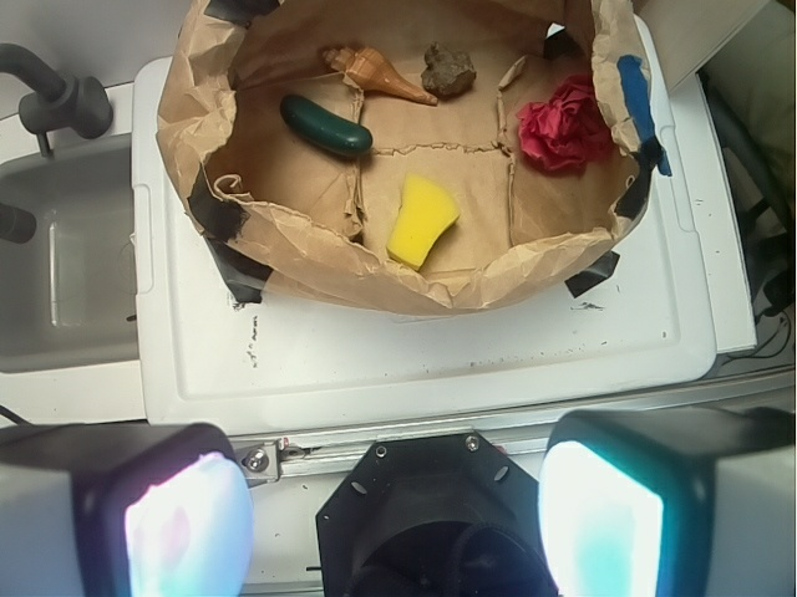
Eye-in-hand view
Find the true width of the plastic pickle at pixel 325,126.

About 0.025 metres.

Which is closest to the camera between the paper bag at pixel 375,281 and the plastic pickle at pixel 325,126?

The paper bag.

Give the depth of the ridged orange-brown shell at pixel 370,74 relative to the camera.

About 0.281 metres.

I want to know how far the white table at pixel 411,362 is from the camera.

About 0.283 metres.

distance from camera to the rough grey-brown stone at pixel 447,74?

About 0.275 metres.

